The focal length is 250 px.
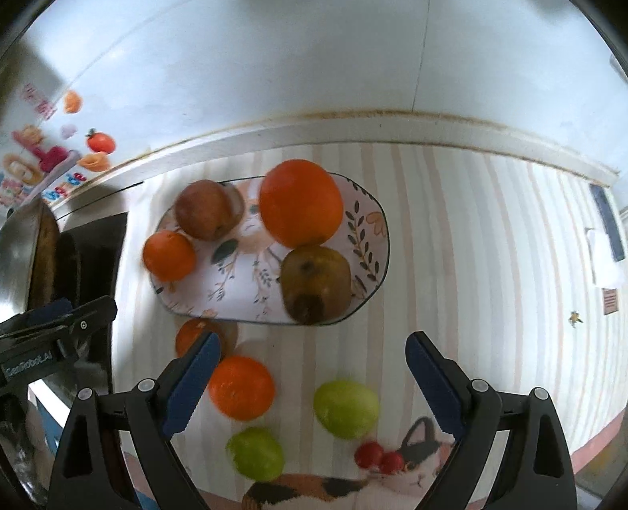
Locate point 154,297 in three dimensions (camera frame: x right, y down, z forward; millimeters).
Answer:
(-209, 54, 272)

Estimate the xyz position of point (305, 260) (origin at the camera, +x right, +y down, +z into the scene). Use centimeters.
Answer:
(-0.6, 0.4, 18.0)

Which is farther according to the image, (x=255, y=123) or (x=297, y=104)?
(x=255, y=123)

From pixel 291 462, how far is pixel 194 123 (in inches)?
16.50

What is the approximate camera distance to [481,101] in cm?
20.2

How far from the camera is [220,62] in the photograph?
7.04 inches

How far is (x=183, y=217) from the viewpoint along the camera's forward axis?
0.226m

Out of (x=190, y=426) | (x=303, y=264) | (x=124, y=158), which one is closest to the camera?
(x=303, y=264)

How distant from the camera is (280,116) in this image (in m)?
0.266

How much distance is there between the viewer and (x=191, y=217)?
225 mm

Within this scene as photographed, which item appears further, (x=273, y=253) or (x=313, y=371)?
(x=273, y=253)

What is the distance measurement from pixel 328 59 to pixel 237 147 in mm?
170

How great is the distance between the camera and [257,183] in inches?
10.47

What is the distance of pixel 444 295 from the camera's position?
0.740 ft

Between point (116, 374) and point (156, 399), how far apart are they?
13.18 inches

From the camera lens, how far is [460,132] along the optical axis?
0.249 m

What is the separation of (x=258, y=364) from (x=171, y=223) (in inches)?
8.03

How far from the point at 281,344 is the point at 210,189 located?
0.174 metres

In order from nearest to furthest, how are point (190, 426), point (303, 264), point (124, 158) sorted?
point (303, 264)
point (190, 426)
point (124, 158)

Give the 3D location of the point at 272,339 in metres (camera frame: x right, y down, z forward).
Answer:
(-0.042, 0.085, 0.237)

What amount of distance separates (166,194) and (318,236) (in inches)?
10.46

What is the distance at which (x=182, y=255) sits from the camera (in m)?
0.231
